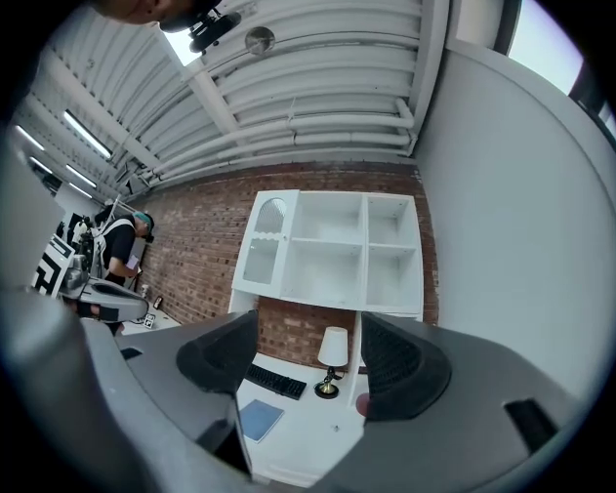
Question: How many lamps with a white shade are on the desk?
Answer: There is one lamp with a white shade on the desk.

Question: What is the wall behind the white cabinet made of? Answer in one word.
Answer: Brick

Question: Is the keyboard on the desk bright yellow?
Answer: No, the keyboard on the desk is black.

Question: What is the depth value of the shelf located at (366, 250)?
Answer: Around 0.709 meters.

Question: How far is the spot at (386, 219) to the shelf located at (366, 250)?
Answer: 0.429 meters

